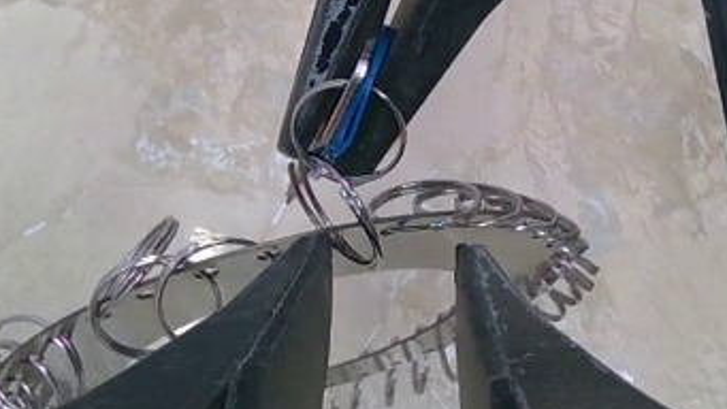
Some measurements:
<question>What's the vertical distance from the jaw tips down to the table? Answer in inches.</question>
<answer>7.8 inches</answer>
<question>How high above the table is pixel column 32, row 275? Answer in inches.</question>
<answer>0.0 inches</answer>
